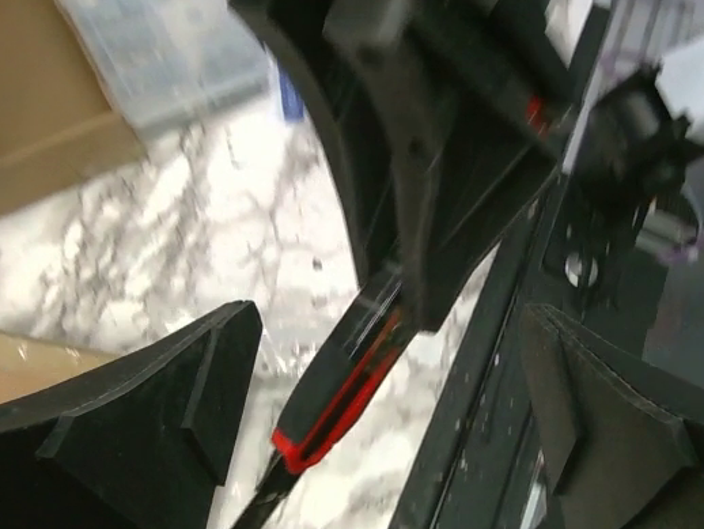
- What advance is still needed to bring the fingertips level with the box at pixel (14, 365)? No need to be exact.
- It's 8cm.
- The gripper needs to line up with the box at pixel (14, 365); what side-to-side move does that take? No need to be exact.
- Should be 25cm left.
